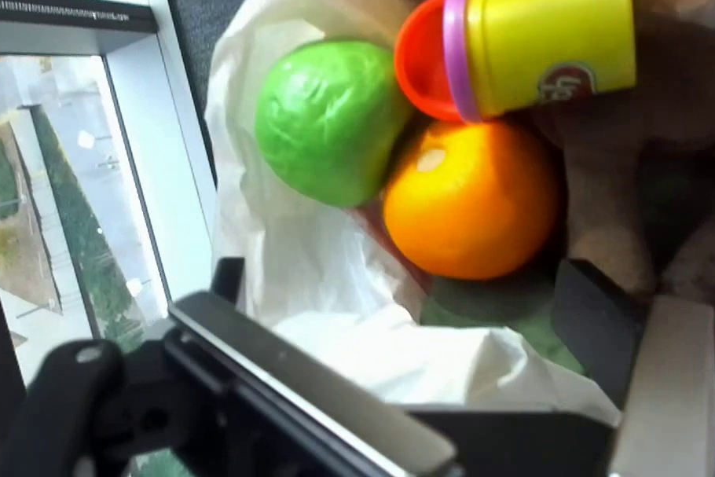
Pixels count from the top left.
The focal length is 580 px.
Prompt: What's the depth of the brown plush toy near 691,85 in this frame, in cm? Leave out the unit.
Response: 20.2

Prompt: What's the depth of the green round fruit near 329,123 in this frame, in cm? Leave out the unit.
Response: 25.1

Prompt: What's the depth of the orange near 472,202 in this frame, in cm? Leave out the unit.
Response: 23.4

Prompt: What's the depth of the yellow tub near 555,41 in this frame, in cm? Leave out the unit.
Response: 18.7

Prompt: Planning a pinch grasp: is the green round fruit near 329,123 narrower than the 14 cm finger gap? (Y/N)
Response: Y

